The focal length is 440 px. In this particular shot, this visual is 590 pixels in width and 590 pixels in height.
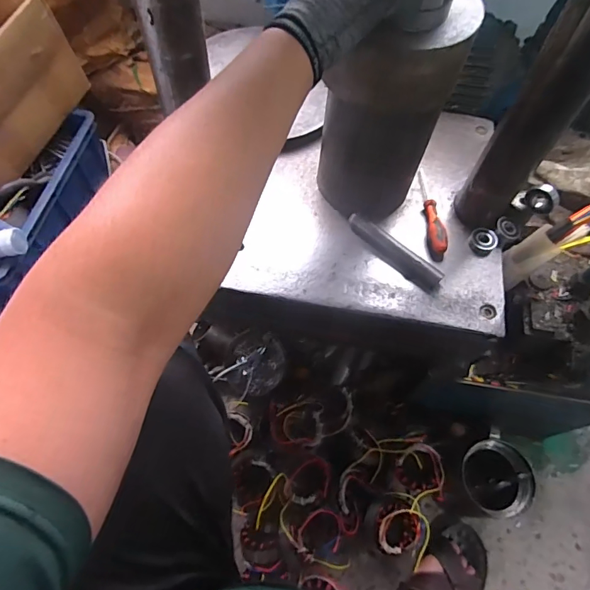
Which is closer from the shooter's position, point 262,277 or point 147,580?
point 147,580

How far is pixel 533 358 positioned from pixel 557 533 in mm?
399

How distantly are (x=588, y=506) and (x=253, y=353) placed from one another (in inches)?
28.83

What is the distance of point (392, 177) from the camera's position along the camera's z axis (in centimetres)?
53.3

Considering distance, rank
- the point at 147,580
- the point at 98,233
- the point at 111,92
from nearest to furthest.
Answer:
1. the point at 98,233
2. the point at 147,580
3. the point at 111,92

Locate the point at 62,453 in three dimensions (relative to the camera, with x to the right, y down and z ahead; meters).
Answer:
(-0.102, 0.070, 0.192)

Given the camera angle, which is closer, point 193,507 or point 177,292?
point 177,292

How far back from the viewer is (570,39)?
0.390m

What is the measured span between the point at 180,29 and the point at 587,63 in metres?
0.390

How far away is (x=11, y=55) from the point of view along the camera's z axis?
720 millimetres

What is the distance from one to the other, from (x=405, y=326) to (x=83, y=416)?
1.894ft

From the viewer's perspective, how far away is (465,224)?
1.990 feet

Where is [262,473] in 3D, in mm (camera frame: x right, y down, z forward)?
(-58, 321, 785)

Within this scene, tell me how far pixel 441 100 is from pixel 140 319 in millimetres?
378

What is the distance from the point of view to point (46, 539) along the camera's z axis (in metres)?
0.180

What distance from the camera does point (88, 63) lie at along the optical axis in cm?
99.7

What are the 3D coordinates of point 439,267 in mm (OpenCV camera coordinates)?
(190, -36, 575)

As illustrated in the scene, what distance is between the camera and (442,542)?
0.798m

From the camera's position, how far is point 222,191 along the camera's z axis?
0.267 m

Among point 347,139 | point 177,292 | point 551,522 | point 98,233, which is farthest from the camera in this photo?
point 551,522

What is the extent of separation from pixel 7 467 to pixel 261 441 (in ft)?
2.337

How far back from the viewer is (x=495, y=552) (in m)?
0.821

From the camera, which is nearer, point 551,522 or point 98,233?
point 98,233
